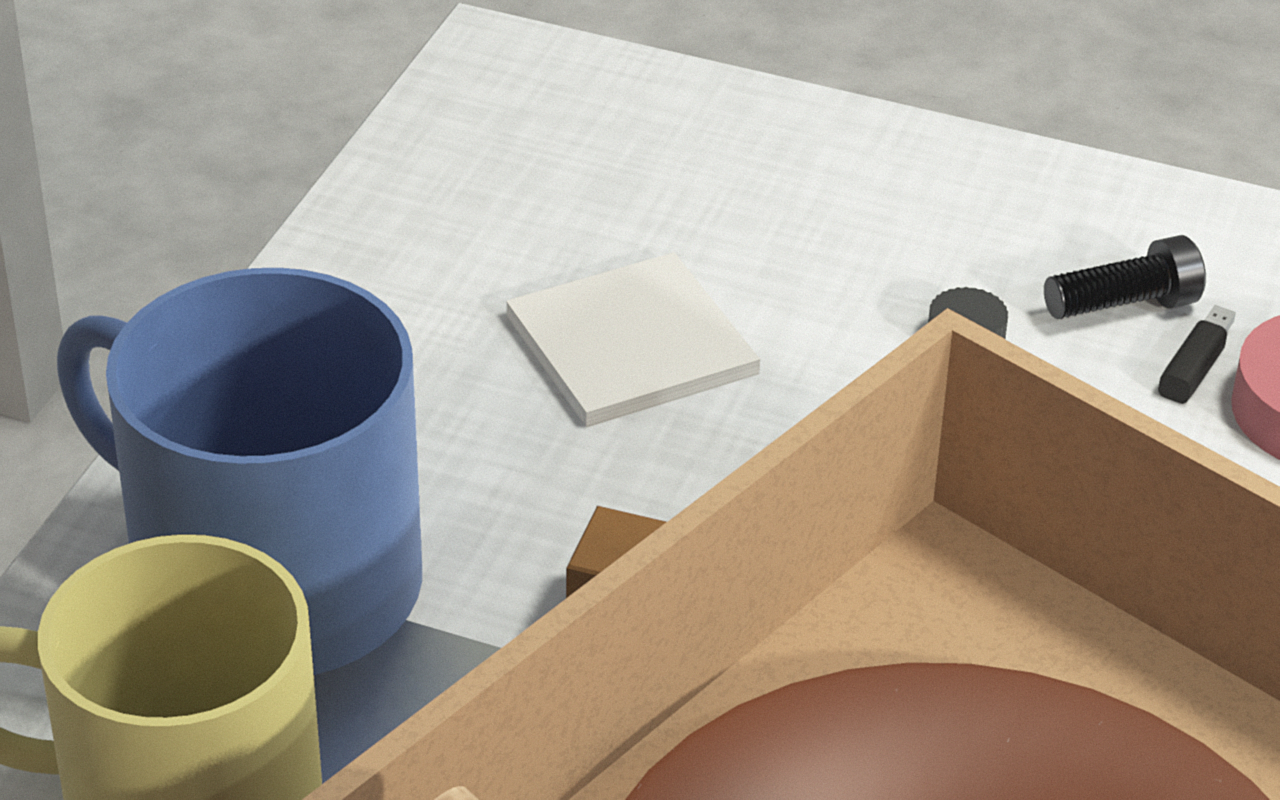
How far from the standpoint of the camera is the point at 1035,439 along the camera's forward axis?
0.90m

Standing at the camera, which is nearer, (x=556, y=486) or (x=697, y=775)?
(x=697, y=775)

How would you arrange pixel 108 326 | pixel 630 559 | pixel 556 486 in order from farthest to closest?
pixel 556 486, pixel 108 326, pixel 630 559

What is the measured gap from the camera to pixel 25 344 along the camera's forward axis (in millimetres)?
2070

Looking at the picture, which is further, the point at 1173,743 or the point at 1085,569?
the point at 1085,569

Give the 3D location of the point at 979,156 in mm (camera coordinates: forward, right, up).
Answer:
(1098, 128, 92)

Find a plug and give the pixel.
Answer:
[1196, 356]

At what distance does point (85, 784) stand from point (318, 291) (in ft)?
0.59

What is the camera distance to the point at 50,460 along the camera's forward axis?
6.833ft

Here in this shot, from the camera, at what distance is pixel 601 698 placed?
2.736ft

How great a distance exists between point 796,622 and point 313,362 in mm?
172

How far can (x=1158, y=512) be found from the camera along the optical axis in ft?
2.88

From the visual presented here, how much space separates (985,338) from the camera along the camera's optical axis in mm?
897

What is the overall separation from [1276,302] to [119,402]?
1.390 ft

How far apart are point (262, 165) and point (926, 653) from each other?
153.9cm

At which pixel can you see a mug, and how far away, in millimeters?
(266, 399), 925 millimeters

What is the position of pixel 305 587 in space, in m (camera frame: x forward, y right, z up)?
(0.861, -0.099, -0.056)

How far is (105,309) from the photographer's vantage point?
2.21 metres

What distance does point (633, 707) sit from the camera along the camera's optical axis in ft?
2.79
